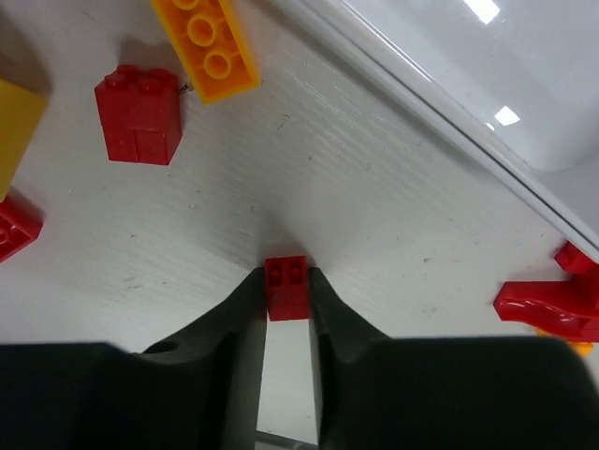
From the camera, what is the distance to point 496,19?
0.089 m

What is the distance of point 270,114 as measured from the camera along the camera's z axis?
10.7cm

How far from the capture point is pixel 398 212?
0.435 feet

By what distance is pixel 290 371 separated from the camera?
0.201 m

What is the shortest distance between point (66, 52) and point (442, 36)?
0.095 metres

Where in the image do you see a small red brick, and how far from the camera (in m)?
[286,292], 0.139 m

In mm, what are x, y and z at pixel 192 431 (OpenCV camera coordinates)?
(-19, 35, 63)

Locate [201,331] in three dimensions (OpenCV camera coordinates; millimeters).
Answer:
(-23, 24, 85)

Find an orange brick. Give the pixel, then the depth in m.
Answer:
[206, 42], 0.085 m

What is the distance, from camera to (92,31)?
91 mm

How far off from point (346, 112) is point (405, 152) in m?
0.024

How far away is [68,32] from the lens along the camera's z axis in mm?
90

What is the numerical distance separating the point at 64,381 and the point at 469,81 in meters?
0.107

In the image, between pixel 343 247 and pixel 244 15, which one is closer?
pixel 244 15

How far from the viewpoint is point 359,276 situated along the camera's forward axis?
0.504 feet

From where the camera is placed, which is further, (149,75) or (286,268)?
(286,268)

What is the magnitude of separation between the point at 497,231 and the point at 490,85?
62 mm

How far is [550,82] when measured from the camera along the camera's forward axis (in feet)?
0.328

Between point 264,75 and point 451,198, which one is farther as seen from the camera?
point 451,198
